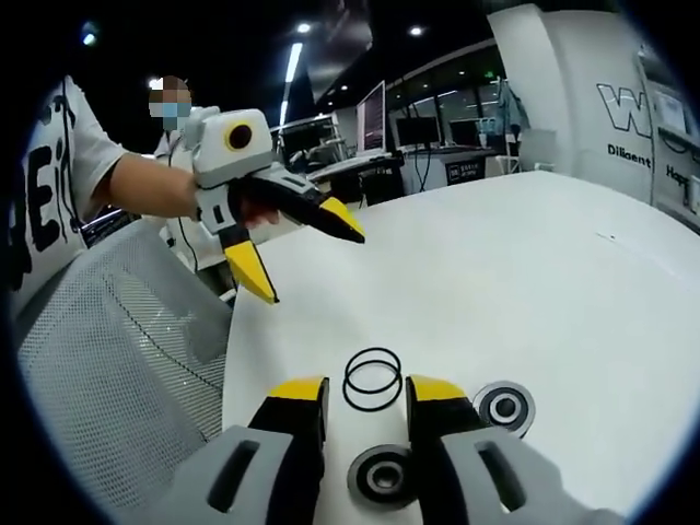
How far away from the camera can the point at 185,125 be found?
13.5 centimetres

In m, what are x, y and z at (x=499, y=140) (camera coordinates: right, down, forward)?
(1.472, -1.346, 1.839)

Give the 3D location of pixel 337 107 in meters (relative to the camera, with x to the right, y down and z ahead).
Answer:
(-0.459, -3.344, 3.971)

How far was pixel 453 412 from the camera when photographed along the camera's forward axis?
66 mm

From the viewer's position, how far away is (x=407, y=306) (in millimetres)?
226

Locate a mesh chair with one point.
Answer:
[121, 362]

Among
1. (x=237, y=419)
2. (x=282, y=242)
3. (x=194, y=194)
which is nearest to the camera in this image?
(x=237, y=419)

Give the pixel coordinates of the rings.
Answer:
(372, 378)

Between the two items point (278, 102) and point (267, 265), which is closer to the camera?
point (267, 265)

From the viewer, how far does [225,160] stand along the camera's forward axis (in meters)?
0.161

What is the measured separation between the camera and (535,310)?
0.563ft

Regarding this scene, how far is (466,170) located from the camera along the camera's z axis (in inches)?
75.75

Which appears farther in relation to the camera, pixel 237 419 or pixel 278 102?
pixel 278 102

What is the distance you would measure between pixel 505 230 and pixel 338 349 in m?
0.317

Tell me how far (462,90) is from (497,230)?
3.952 meters

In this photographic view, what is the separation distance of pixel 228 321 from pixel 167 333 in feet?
0.343

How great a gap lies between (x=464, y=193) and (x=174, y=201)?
2.017ft

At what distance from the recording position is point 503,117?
1.640m

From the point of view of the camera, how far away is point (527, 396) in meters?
0.096
